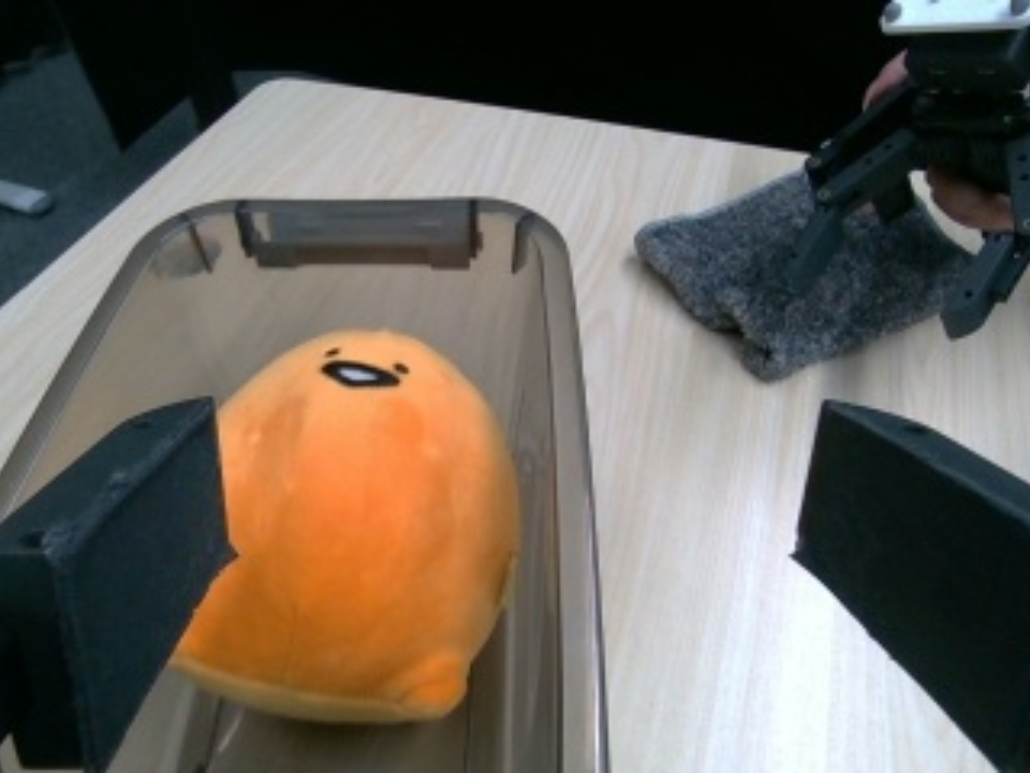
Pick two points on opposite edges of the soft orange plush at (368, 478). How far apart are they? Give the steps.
True size ~ 13.4 cm
Edges: (323, 719), (396, 333)
Size in the image = sqrt((396 - 323)**2 + (719 - 333)**2) = 393 px
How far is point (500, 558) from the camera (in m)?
0.238
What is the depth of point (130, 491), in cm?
7.2
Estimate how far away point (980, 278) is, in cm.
27.8
